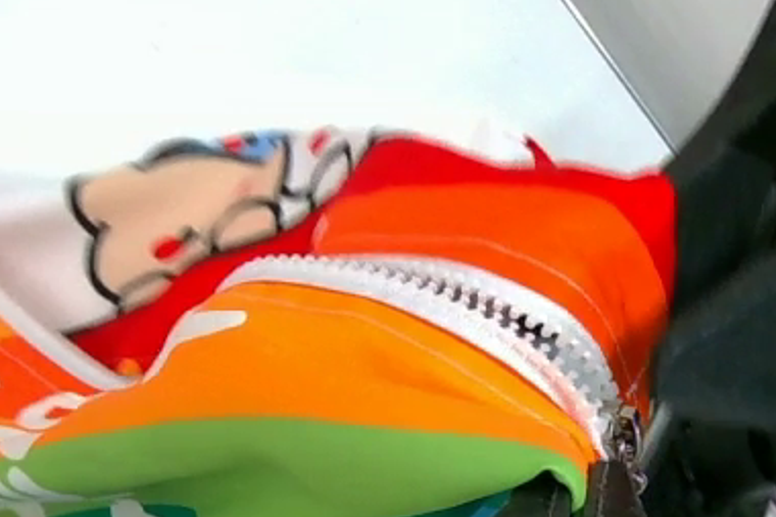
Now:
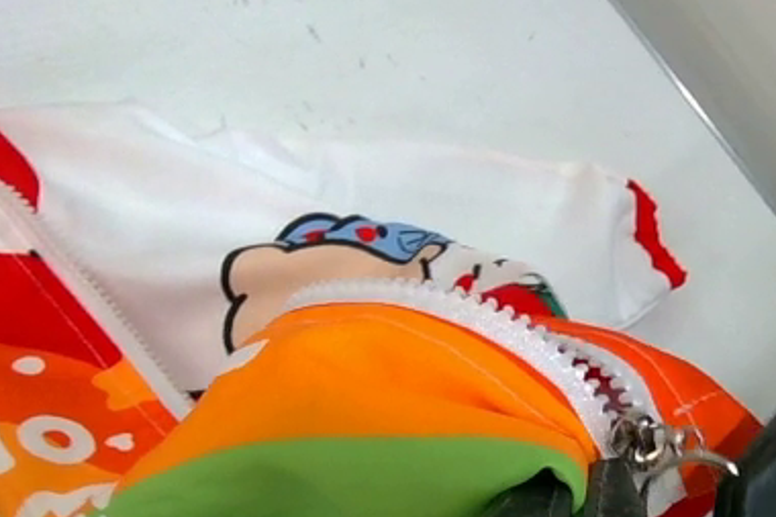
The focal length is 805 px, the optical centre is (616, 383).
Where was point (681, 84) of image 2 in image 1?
[570, 4]
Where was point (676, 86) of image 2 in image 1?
[566, 6]
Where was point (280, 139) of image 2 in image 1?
[129, 62]
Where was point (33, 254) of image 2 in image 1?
out of view
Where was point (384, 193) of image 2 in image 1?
[252, 123]
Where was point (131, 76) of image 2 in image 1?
out of view
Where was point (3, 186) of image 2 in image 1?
out of view
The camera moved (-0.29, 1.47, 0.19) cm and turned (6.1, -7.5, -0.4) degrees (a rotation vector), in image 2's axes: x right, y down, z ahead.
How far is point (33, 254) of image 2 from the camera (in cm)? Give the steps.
Same point in image 1: out of view, so can't triangulate
Depth ≈ 26.5 cm
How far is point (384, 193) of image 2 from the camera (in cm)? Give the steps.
Same point in image 1: (252, 123)
Lens distortion: small
Corrected for the turn = (252, 123) rotated by (-6.1, 7.5, 0.4) degrees = (382, 223)
Disparity in y = 223 - 193 = 30 px
Pixels from centre = 223 - 383 = -160 px
Depth = (focal length · move down - pixels from centre · move ahead) / disparity = (805 · 1.47 - (-160) · 0.19) / 30 = (1183.35 - (-30.4)) / 30 = 1213.75 / 30 = 40.5 cm
